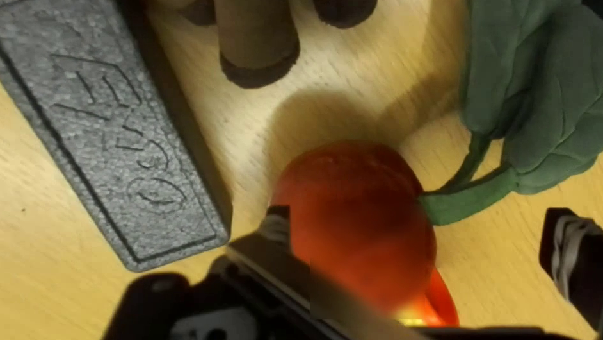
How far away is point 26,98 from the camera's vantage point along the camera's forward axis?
17.5cm

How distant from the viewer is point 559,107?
0.551ft

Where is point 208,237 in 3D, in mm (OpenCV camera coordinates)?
(-42, 30, 217)

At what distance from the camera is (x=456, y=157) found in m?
0.239

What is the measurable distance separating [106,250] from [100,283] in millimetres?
23

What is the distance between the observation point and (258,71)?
17.3 centimetres

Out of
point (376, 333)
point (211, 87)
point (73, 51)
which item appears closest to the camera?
point (376, 333)

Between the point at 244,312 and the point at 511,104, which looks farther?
the point at 511,104

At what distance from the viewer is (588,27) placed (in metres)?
0.172

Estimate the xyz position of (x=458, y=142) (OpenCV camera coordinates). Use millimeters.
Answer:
(80, -14, 235)

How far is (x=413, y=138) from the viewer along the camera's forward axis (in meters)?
0.231

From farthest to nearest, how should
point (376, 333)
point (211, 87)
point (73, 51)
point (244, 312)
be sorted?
point (211, 87)
point (73, 51)
point (244, 312)
point (376, 333)

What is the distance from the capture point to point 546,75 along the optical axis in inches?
6.71

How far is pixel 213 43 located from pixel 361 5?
66mm

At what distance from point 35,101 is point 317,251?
11.8cm

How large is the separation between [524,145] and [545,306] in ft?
0.597

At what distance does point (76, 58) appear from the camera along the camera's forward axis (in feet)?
0.563

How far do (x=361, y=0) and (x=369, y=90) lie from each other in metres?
0.053

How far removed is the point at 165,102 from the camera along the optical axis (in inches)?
7.26

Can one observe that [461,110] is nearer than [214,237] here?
Yes

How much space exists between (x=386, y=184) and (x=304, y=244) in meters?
0.040

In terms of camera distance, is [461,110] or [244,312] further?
[461,110]

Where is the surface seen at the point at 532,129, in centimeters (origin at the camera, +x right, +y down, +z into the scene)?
(8.6, -1.5, 17.0)
